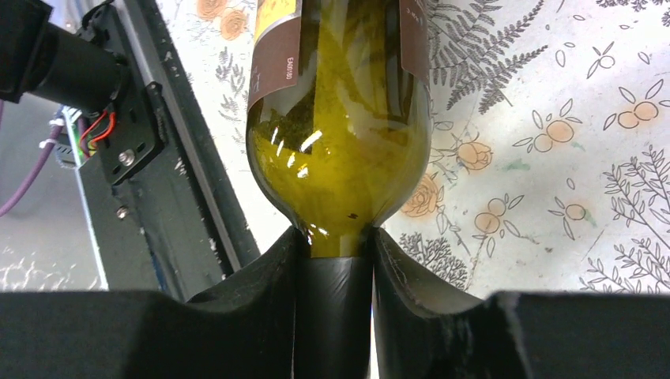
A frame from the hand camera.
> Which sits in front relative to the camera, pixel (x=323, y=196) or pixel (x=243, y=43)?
pixel (x=323, y=196)
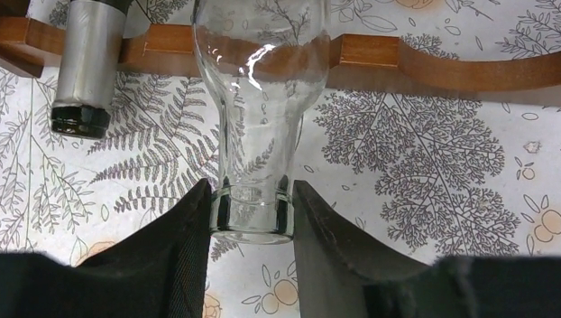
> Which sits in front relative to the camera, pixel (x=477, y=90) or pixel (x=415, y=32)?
pixel (x=477, y=90)
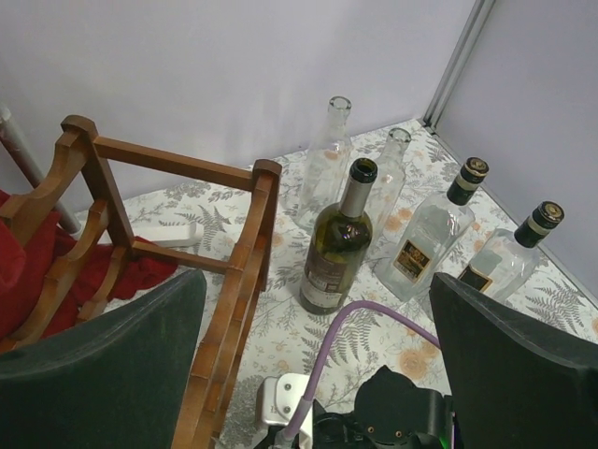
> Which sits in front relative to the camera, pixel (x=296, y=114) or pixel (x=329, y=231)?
pixel (x=329, y=231)
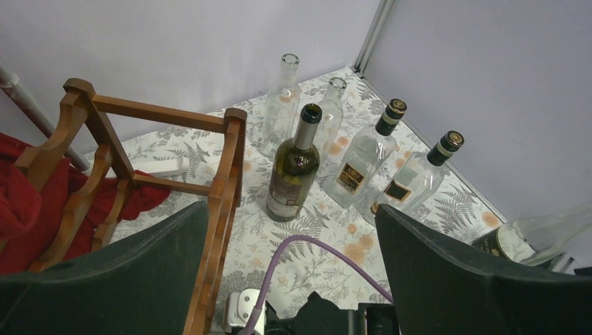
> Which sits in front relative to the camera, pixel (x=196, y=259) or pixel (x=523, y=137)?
pixel (x=196, y=259)
